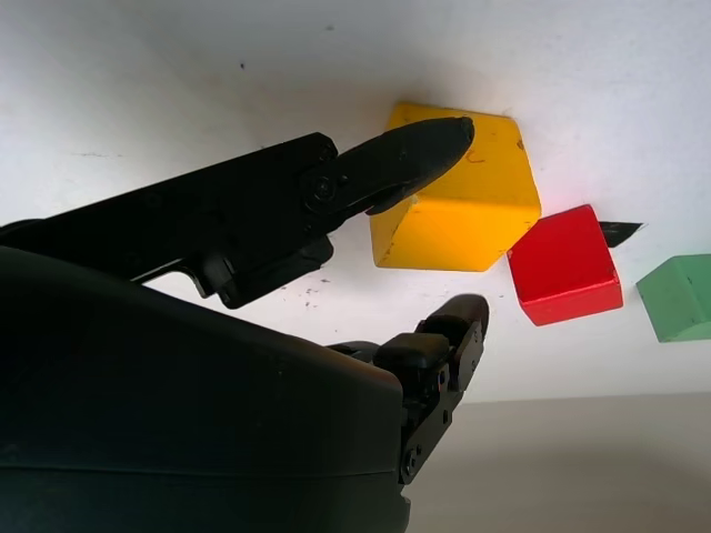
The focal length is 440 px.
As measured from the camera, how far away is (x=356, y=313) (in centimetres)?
35.1

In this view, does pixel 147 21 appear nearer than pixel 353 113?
Yes

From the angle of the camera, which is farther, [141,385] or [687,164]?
[687,164]

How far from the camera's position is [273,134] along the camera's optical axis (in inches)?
6.79

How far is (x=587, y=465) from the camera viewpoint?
41.45 inches

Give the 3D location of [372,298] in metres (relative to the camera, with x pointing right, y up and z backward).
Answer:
(0.006, -0.023, -0.324)

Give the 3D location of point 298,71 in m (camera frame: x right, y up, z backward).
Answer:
(-0.023, 0.067, -0.148)

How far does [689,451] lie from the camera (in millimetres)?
1062

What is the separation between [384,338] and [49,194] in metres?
0.288

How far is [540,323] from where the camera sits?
0.829 feet

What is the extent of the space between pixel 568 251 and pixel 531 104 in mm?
89

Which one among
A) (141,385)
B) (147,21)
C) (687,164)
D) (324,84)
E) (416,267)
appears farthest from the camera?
(687,164)

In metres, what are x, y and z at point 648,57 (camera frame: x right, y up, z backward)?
(0.099, 0.074, -0.151)

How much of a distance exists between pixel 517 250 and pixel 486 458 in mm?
978

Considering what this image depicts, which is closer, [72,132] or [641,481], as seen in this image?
[72,132]

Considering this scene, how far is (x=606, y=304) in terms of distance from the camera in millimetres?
234

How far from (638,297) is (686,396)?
81.3cm

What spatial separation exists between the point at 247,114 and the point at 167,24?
39mm

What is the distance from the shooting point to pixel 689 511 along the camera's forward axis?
100.5cm

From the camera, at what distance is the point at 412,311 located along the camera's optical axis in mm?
355

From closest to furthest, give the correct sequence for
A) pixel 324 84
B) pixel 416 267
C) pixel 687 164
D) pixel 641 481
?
pixel 324 84, pixel 416 267, pixel 687 164, pixel 641 481

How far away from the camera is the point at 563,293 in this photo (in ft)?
0.716

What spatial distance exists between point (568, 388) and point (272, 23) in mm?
766
